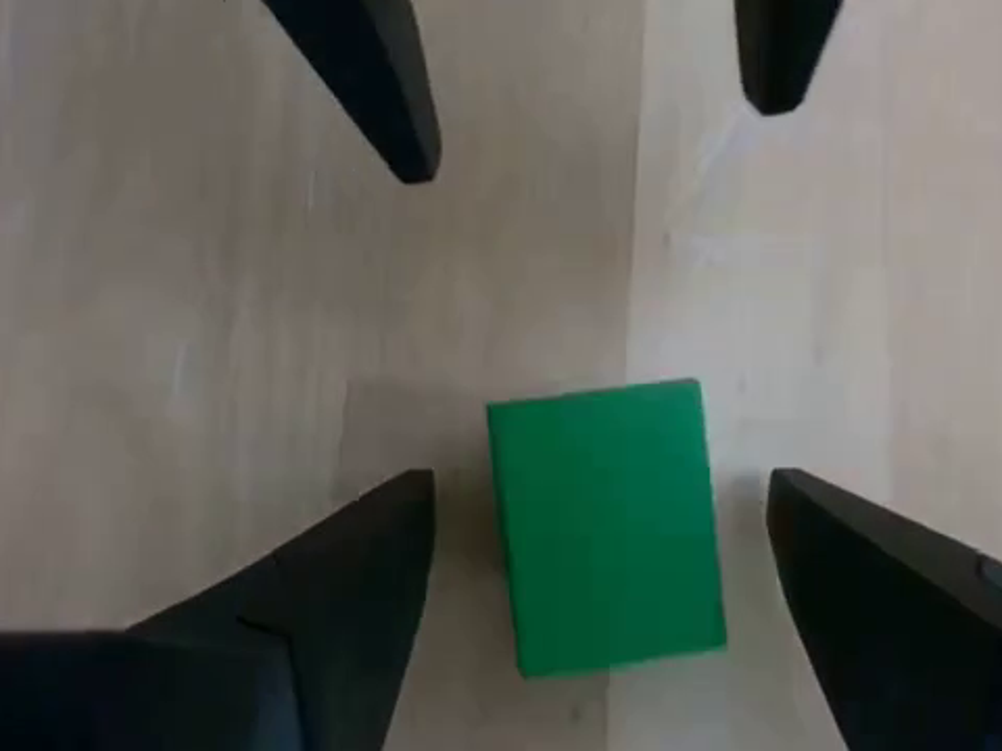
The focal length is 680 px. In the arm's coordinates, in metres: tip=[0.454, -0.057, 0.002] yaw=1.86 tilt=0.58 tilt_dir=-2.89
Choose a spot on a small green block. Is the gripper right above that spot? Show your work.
Small green block: at (612, 520)
Where the gripper would land: (593, 495)
Offset right in the picture ≈ 0.000 m
Offset up in the picture ≈ -0.004 m
Picture right, in the arm's axes = (cos(yaw), sin(yaw)) = (cos(1.86), sin(1.86)) = (-0.285, 0.958)
Picture up, in the arm's axes = (-sin(yaw), cos(yaw)) = (-0.958, -0.285)
Move = offset right × picture right + offset up × picture up = 0.000 × (-0.285, 0.958) + (-0.004) × (-0.958, -0.285) = (0.004, 0.001) m
Goal = tip + move = (0.454, -0.057) + (0.004, 0.001) = (0.458, -0.056) m
Length of the move = √(0.004² + 0.001²) = 0.004 m
Lined up (within 0.02 m)? 0.004 < 0.02, so yes
